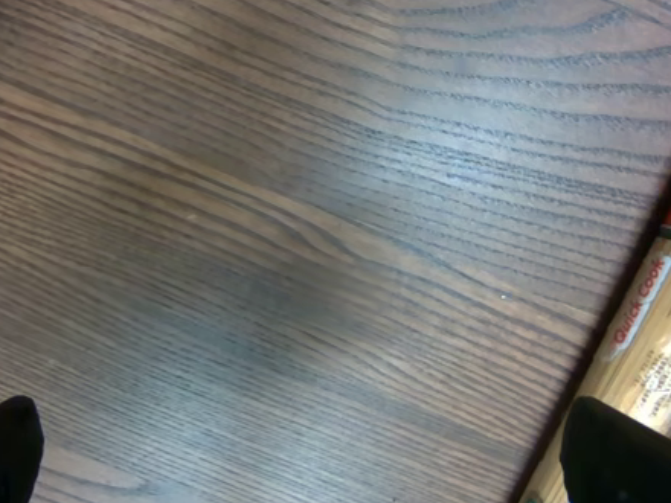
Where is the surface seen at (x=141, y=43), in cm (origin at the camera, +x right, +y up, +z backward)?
(-8.3, 8.9, -20.4)

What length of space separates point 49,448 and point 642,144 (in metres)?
0.315

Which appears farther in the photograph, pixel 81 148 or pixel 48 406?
pixel 48 406

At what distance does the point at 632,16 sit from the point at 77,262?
10.33 inches

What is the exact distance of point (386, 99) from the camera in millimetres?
213

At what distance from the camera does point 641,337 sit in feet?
0.718

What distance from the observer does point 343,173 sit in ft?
0.717

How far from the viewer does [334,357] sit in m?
0.236

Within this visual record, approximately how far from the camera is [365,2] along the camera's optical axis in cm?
20.5

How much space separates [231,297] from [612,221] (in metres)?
0.174

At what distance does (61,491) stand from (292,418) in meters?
0.129

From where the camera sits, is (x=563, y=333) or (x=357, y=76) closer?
(x=357, y=76)

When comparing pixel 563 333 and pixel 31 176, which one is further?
pixel 563 333

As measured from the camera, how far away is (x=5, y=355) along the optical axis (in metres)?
0.230

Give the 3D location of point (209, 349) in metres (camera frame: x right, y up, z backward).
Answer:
(-0.060, -0.047, -0.233)

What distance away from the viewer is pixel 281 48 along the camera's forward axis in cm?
20.7

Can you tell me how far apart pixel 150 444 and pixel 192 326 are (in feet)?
0.223

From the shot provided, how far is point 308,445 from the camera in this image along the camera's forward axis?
9.64 inches

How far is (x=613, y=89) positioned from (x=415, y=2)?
0.299ft

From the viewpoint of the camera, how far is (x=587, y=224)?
228 millimetres

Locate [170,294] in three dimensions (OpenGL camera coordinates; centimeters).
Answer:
(-7.8, -2.0, -22.7)
